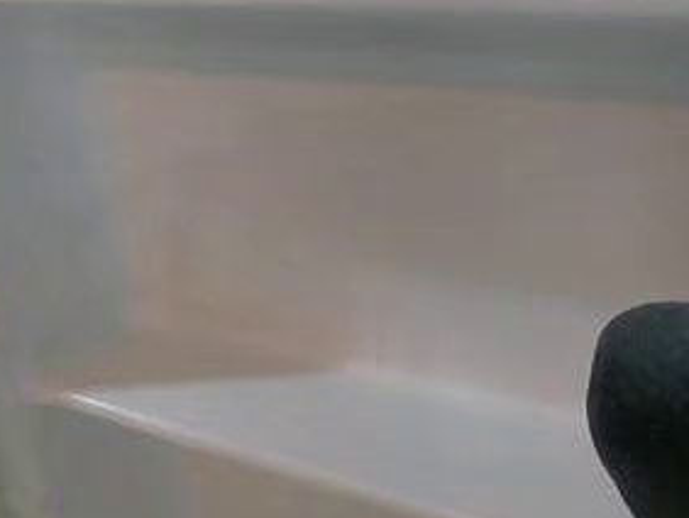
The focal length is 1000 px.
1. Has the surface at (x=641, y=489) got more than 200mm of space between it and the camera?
No.
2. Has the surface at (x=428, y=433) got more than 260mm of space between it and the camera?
Yes.
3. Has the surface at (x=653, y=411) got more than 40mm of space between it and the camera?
Yes.
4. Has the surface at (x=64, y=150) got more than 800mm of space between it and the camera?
No.
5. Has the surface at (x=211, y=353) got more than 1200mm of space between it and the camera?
No.
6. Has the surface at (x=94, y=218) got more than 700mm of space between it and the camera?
No.
